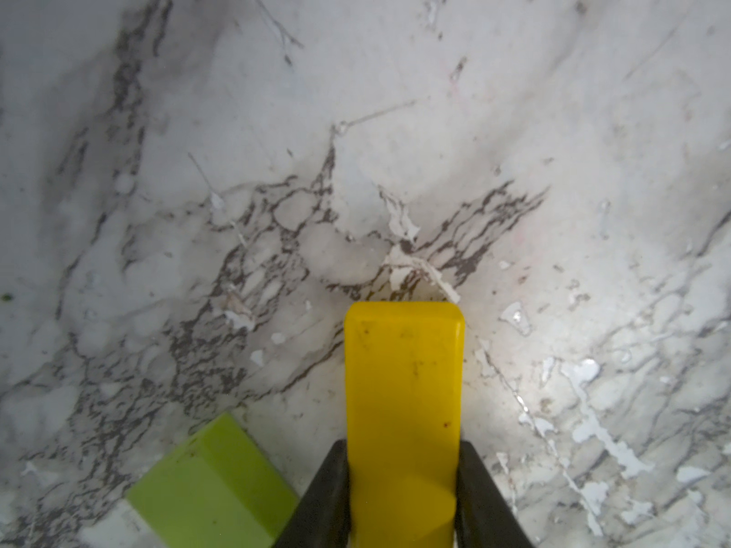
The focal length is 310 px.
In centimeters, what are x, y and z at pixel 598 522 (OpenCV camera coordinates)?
(7.8, 7.8, 9.3)

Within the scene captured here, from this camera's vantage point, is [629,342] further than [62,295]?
No

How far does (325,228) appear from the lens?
0.294 feet

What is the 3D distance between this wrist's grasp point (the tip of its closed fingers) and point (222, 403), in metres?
0.058

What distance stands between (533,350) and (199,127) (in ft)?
0.367

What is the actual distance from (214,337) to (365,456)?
0.190ft

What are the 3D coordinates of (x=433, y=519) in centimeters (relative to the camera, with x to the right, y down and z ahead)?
(1.7, 5.6, 7.3)

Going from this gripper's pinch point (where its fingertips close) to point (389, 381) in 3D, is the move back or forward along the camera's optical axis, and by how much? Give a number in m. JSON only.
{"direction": "back", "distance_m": 0.024}

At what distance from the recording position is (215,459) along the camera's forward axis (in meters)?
0.091

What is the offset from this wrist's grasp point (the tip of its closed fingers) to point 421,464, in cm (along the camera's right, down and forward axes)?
(0.3, -1.0, -2.3)

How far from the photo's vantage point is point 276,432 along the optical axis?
0.338 feet

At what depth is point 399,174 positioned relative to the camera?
0.084m

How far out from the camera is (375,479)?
0.074m

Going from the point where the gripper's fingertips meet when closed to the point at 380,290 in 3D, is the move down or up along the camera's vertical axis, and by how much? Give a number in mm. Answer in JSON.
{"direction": "up", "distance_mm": 47}

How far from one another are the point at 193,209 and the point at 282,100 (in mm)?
38

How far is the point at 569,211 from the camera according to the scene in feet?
0.260

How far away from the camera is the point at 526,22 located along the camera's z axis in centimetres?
7.4

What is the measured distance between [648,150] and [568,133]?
2.2 cm

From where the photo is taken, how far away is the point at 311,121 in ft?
0.280

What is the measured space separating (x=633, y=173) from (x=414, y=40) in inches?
2.61

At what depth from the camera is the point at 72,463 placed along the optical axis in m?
0.115

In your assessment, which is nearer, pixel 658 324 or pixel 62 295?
pixel 658 324

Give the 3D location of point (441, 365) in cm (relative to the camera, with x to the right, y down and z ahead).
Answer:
(1.7, 1.9, 6.8)

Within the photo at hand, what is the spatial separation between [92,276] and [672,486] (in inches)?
7.55
